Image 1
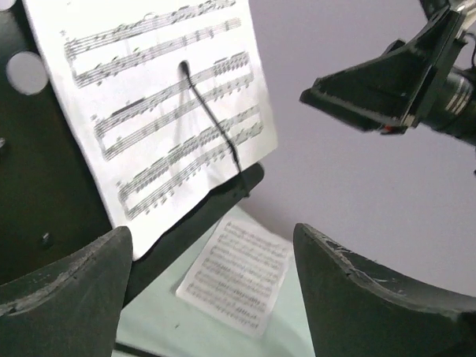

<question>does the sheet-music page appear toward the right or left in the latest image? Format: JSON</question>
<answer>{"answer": "left"}</answer>
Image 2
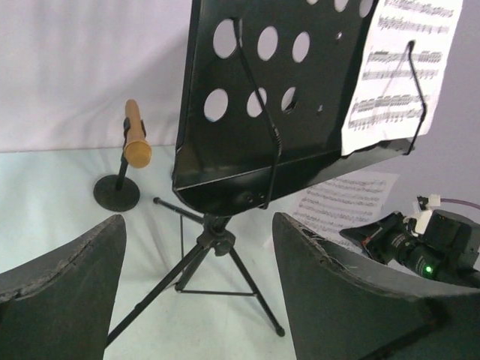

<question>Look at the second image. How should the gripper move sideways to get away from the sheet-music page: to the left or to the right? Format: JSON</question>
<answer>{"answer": "left"}</answer>
